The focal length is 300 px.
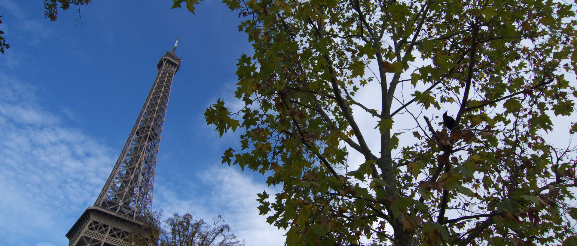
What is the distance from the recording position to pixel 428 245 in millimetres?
3121

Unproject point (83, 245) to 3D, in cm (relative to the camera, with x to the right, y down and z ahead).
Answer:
(-2267, 1350, 3341)

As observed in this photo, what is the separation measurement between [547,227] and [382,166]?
2.21m

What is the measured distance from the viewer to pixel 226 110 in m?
3.66

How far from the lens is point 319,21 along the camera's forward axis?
4.28m

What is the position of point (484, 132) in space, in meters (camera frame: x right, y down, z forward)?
(2.26, 0.11, 3.48)

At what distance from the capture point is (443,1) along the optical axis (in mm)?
4020

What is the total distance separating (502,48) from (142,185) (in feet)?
156

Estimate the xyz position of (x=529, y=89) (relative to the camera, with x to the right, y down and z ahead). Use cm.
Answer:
(309, -43, 387)

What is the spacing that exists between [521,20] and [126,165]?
48562 mm

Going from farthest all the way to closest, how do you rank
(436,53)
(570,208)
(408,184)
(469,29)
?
(436,53), (408,184), (469,29), (570,208)

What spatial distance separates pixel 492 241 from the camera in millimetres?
3641

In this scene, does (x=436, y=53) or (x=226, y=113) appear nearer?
(x=226, y=113)

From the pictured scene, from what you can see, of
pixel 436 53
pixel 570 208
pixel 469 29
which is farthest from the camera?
pixel 436 53

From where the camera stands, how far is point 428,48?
405 cm

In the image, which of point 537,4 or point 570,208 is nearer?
point 570,208

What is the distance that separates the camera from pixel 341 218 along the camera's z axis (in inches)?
153

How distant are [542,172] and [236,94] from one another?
487 centimetres

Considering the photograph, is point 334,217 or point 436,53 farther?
point 436,53

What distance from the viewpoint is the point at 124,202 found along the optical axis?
4000cm

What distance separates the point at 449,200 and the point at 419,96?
8.20ft

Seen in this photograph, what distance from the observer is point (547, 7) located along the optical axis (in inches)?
181

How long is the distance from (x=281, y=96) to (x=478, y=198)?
155 inches
